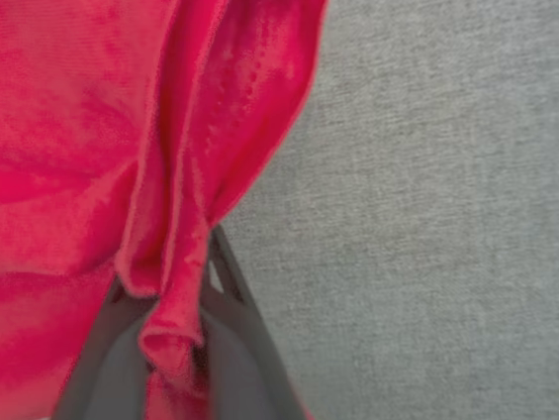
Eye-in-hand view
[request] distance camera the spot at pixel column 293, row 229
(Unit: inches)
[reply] Around 5.7 in
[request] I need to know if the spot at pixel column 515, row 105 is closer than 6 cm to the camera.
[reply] Nope
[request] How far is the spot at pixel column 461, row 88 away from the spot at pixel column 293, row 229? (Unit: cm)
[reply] Around 5.8 cm
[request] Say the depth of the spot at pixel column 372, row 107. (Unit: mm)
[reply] Around 142 mm
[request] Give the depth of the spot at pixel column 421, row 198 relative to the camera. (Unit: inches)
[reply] Around 5.7 in
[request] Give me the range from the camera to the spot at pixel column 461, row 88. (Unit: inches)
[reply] Around 5.6 in
